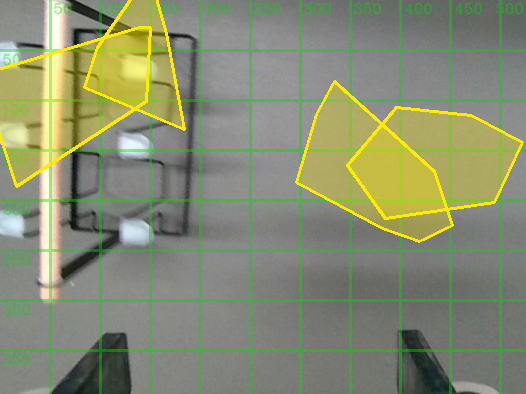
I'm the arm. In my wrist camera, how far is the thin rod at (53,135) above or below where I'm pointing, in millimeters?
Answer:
85 millimetres up
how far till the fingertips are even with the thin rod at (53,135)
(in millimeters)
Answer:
around 197 millimetres
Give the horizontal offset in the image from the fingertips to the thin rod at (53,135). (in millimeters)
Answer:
175 millimetres left
